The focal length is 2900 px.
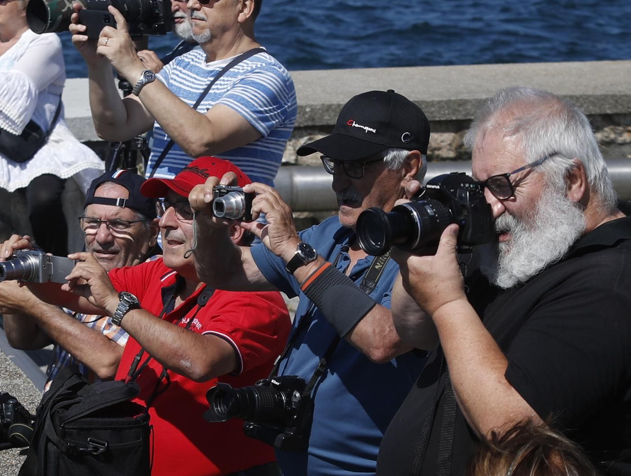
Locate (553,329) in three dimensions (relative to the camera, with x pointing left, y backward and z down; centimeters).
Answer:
(-44, -537, 17)

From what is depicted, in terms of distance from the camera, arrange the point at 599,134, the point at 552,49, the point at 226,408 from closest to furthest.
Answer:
1. the point at 226,408
2. the point at 599,134
3. the point at 552,49

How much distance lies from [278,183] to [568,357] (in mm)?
10477

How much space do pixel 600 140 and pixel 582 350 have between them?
12.0 m

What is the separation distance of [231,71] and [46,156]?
414 centimetres

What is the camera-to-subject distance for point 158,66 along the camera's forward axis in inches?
405

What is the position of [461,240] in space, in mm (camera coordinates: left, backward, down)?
(-284, -5644, 5)

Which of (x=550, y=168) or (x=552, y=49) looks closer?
(x=550, y=168)

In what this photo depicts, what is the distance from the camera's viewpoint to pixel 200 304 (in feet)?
26.9

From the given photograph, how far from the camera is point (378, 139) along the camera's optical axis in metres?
7.14

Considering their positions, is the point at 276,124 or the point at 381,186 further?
the point at 276,124

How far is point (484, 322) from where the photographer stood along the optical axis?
19.0 ft

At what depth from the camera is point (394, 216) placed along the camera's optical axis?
5653 millimetres

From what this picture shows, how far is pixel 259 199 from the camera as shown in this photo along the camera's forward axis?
7172mm

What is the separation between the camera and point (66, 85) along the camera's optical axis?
62.1 ft

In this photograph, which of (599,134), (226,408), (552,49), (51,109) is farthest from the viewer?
(552,49)

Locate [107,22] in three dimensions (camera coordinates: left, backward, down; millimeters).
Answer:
(716, -9964, -742)

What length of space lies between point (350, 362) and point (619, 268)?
173 centimetres

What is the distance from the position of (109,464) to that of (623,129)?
983 centimetres

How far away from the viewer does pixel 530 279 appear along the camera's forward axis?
5.65m

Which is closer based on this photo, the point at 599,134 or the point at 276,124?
the point at 276,124

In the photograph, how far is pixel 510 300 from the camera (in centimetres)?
571

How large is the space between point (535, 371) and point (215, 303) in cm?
289
